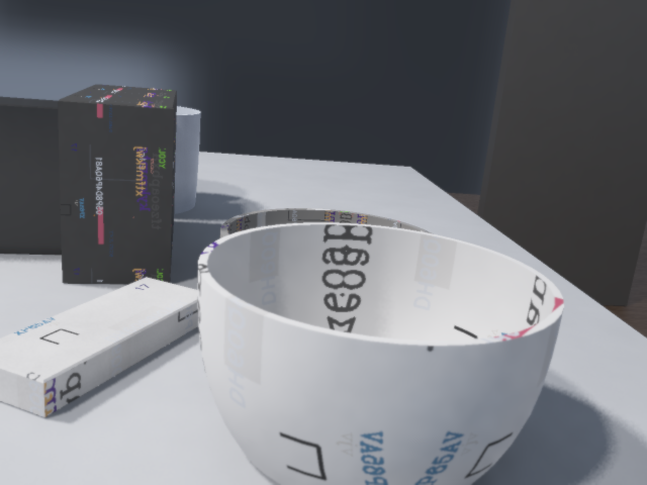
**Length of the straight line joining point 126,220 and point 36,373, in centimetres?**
approx. 13.3 cm

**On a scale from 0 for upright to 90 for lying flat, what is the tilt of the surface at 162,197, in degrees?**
approx. 0°

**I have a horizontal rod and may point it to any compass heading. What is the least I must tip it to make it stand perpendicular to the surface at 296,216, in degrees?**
approx. 2°

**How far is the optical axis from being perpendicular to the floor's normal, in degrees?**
approx. 16°

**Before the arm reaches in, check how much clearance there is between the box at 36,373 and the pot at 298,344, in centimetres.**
approx. 4.2 cm

